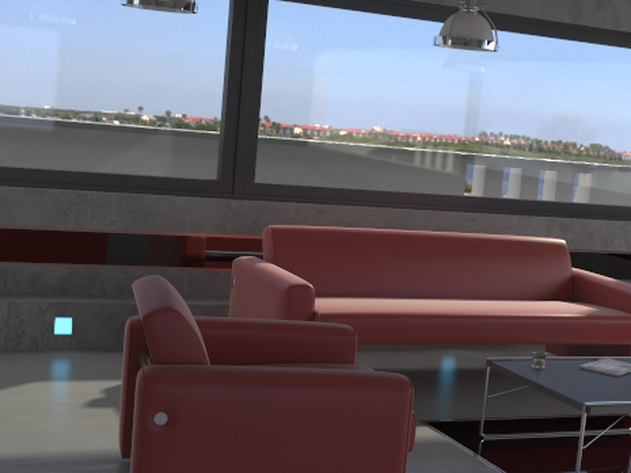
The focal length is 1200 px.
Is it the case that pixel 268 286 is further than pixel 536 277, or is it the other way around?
pixel 536 277

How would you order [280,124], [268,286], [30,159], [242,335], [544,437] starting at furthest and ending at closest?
[280,124] > [30,159] > [268,286] > [544,437] > [242,335]

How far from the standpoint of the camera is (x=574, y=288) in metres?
8.33

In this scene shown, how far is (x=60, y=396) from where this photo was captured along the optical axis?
6.57m

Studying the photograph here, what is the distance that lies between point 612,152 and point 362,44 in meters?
2.33

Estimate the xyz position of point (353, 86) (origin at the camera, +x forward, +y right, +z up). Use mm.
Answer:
(8648, 276, 1074)

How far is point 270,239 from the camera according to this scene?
761 cm

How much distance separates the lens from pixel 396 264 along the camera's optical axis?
7.84 m

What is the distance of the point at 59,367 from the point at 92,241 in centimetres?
108

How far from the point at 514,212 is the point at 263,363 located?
417 centimetres

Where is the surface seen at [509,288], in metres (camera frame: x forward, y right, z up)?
(8.14, 1.32, -0.35)

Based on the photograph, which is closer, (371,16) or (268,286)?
(268,286)

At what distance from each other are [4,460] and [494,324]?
305 cm

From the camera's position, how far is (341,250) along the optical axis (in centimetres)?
772

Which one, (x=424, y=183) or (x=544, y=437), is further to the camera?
(x=424, y=183)

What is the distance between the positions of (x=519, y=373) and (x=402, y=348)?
2.54 meters

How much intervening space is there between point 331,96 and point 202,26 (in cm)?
103

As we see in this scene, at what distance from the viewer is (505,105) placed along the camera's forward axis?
29.9ft

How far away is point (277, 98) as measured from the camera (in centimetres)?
846

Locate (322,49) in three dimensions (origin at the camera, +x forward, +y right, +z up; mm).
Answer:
(8532, 54, 1313)

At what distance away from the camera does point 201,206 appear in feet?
27.0

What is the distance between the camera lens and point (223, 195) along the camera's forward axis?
328 inches

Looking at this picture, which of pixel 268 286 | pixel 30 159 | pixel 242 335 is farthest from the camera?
pixel 30 159
